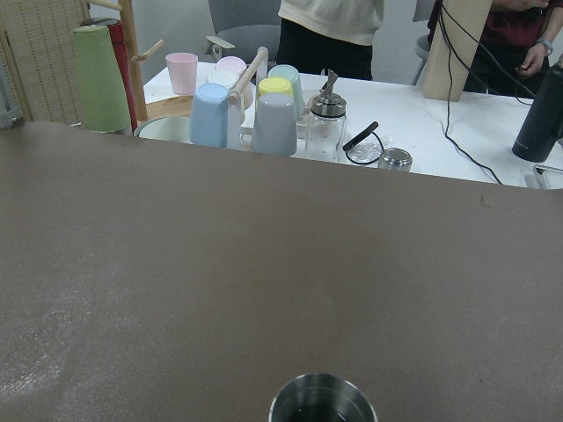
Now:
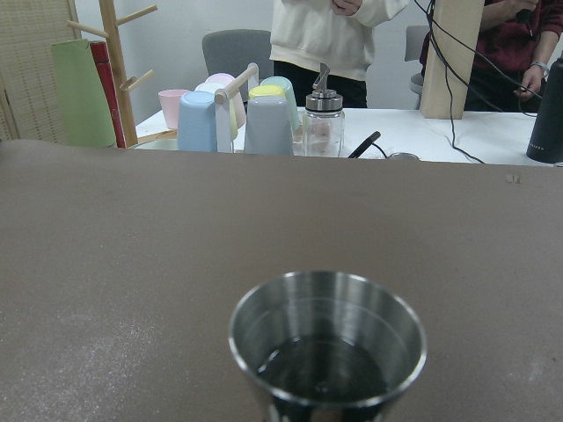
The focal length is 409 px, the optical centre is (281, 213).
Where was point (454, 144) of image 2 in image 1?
[447, 133]
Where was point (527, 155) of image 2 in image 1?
[512, 151]
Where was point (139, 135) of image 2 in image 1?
[147, 102]
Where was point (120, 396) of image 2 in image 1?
[164, 393]
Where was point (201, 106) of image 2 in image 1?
[214, 102]
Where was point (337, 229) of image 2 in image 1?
[331, 246]
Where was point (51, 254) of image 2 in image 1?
[93, 258]
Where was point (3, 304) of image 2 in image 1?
[63, 307]
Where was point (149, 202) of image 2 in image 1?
[170, 206]
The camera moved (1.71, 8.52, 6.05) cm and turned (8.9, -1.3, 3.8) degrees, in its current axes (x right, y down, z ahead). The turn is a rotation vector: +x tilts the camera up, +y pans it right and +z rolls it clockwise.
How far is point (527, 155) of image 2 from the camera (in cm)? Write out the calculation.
In image 1: (512, 151)
Lens distortion: small
Without the rotation = (512, 151) rotated by (-8.9, 1.3, -3.8) degrees = (518, 199)
Shift in y = 199 − 155 = 44 px
Pixels from centre = 199 − 213 = -14 px
Depth = (focal length × move down − pixels from centre × move ahead) / shift = (409 × 8.52 − (-14) × 6.05) / 44 = (3484.68 − (-84.7)) / 44 = 3569.38 / 44 = 81.1 cm
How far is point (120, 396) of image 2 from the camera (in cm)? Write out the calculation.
In image 1: (164, 393)
Lens distortion: small
Without the rotation = (164, 393) rotated by (-8.9, 1.3, -3.8) degrees = (180, 482)
Shift in y = 482 − 396 = 86 px
Pixels from centre = 482 − 213 = 269 px
Depth = (focal length × move down − pixels from centre × move ahead) / shift = (409 × 8.52 − 269 × 6.05) / 86 = (3484.68 − 1627.45) / 86 = 1857.23 / 86 = 21.6 cm
